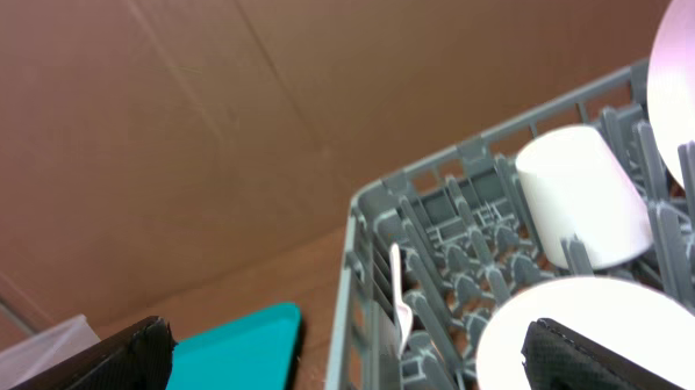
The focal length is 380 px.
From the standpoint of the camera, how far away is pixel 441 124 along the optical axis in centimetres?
57.4

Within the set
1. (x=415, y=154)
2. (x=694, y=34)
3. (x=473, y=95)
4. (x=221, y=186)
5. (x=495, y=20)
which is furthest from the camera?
(x=221, y=186)

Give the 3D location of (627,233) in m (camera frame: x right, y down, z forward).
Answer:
(0.186, 0.026, 0.249)

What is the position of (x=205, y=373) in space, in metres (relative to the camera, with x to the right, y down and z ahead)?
(-0.181, 0.227, 0.475)

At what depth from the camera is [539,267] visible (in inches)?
13.83

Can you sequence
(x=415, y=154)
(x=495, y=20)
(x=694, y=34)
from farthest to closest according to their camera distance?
1. (x=415, y=154)
2. (x=495, y=20)
3. (x=694, y=34)

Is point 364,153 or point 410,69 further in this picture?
point 364,153

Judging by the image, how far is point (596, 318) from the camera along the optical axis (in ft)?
0.587

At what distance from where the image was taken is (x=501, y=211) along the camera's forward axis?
0.432 meters

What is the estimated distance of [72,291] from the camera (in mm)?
810

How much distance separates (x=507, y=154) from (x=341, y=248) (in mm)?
284

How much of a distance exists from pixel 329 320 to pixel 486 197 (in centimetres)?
23.6

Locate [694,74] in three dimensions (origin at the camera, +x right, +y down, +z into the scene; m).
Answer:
(0.276, -0.096, 0.299)

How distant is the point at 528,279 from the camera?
0.333m

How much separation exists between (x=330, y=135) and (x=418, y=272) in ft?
1.113

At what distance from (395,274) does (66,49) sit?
1.991 feet

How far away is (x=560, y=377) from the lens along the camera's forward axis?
79 mm

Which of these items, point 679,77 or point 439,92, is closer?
point 679,77

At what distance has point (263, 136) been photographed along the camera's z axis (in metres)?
0.612

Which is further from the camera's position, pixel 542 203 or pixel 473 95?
pixel 473 95

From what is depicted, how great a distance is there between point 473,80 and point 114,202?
65.9 centimetres

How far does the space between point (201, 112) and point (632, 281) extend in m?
0.586

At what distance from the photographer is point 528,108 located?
1.805ft
